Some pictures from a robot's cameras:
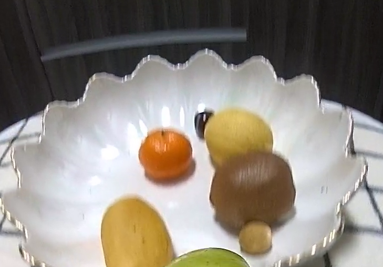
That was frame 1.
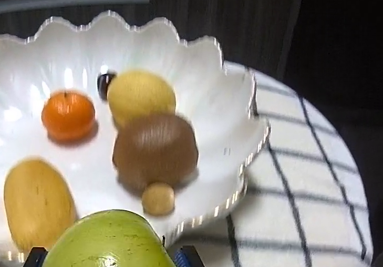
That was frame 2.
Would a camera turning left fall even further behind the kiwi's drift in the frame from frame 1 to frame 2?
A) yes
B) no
B
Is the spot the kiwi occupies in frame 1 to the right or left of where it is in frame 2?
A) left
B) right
B
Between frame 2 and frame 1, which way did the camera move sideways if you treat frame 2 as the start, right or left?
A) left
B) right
A
